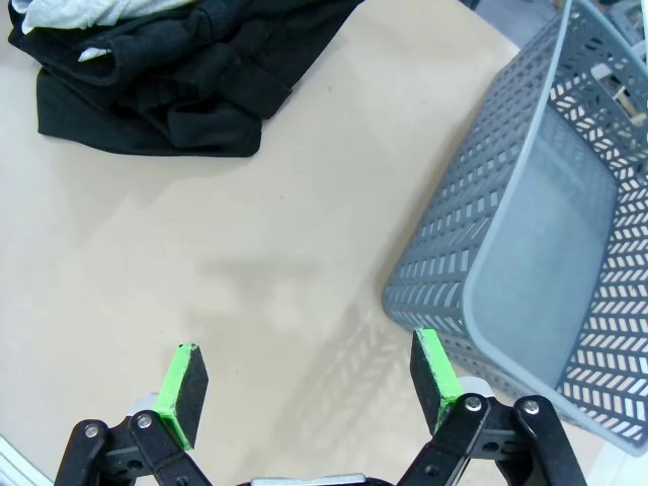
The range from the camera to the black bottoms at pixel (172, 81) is 19.8 cm.
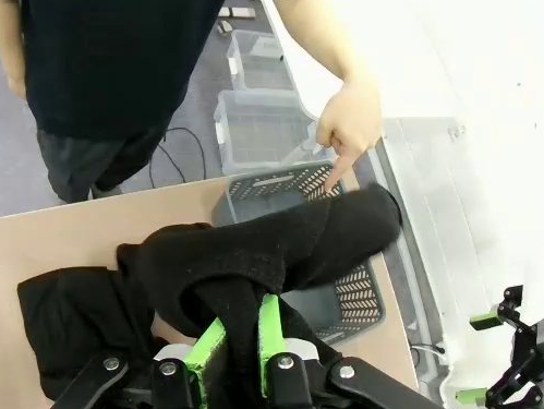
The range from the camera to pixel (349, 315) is 73.6 cm.
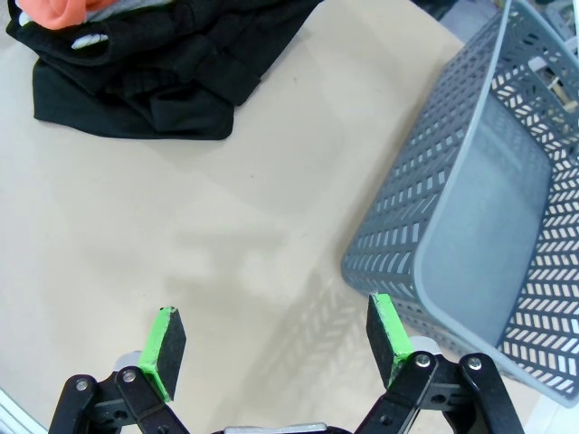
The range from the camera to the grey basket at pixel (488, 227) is 29.3 cm.
